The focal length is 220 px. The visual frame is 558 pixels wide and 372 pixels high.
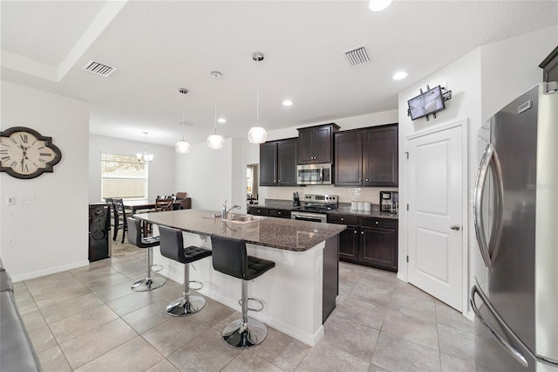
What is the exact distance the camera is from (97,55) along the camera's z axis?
234 centimetres

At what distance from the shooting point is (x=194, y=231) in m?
2.17

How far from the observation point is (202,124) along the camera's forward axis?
5117 mm

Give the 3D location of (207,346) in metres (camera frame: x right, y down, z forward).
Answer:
(-0.61, 1.37, 1.88)

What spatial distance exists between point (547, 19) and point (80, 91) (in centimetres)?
545

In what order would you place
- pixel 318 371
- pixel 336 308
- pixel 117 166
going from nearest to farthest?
pixel 318 371 → pixel 336 308 → pixel 117 166

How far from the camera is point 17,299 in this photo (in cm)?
258

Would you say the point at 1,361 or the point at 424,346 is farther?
the point at 424,346

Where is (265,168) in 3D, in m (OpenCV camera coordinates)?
(-0.34, -0.45, 5.48)

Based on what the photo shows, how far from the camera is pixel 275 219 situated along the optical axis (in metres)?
2.95

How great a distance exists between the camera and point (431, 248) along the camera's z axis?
109 inches

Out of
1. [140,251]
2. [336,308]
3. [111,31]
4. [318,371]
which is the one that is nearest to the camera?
[318,371]

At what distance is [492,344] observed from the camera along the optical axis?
124 cm

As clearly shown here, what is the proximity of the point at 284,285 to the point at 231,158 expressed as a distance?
4.76m

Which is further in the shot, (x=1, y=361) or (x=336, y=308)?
(x=336, y=308)

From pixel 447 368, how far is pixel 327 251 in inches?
47.6

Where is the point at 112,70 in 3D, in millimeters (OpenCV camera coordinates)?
(-2019, -1397, 2648)

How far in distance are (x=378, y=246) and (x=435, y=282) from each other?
92 centimetres

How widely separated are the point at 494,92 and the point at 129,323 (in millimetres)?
4284

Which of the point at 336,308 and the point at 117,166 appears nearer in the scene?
the point at 336,308

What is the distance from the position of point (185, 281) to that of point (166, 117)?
356 cm

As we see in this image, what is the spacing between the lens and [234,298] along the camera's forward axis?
2465 millimetres

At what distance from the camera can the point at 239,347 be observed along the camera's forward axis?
1.86m
